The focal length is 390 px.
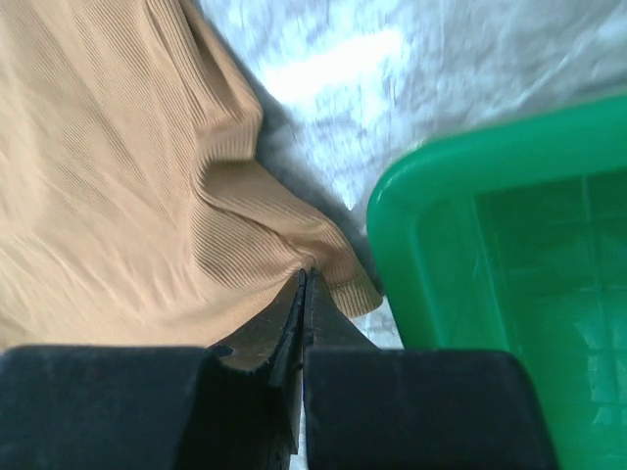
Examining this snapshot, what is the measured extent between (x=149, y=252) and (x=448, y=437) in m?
0.223

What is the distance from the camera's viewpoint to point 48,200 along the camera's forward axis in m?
0.244

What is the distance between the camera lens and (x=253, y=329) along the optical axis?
8.9 centimetres

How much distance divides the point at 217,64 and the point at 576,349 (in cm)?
17.7

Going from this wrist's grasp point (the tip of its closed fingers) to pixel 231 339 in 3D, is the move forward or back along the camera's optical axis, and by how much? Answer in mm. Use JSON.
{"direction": "back", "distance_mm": 66}

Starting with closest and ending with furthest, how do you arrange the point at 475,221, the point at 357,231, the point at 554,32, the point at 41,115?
1. the point at 554,32
2. the point at 475,221
3. the point at 357,231
4. the point at 41,115

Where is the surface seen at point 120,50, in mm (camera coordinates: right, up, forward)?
(-90, 82, 171)

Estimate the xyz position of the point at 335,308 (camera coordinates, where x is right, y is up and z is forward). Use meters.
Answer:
(0.004, -0.020, 0.103)

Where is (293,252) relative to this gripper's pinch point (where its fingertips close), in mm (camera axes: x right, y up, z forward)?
(-7, 10, 16)

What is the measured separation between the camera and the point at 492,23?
0.113 meters

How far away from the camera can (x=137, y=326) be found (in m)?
0.257

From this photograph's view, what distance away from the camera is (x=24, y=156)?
23.5 cm

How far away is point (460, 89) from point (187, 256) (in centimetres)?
14.9

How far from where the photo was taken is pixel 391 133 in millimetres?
139

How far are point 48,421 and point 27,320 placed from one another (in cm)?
37.9

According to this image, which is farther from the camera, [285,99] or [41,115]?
[41,115]

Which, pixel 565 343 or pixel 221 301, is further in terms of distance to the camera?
pixel 221 301

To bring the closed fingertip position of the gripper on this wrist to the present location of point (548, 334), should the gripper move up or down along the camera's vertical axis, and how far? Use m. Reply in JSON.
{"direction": "down", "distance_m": 0.020}

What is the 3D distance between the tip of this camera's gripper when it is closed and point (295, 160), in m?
0.050

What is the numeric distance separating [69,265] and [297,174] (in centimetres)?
20.1

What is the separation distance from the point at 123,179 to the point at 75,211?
0.057 meters

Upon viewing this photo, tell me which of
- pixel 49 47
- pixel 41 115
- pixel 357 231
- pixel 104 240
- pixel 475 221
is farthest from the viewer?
pixel 104 240

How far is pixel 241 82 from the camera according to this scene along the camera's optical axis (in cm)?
15.2

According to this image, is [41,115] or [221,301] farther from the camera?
[41,115]

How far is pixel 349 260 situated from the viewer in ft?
0.522

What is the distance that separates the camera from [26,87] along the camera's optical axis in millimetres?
208

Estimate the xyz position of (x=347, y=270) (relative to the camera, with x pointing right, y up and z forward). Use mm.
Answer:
(11, -16, 160)
